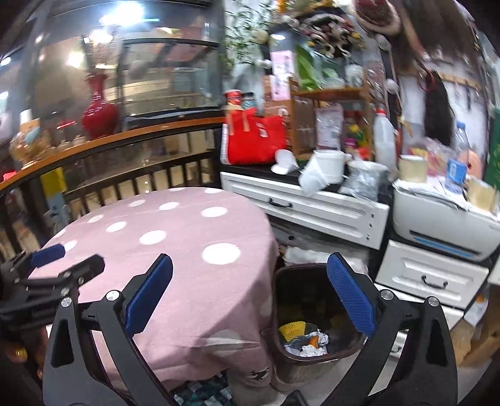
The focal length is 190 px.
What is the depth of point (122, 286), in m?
0.253
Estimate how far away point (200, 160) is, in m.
1.502
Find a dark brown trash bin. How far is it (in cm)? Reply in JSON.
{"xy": [283, 300], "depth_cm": 54.3}
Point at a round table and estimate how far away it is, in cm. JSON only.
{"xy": [175, 250], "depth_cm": 36.0}
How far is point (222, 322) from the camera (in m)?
0.206
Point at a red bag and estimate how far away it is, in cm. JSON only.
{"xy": [256, 137], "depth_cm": 77.1}
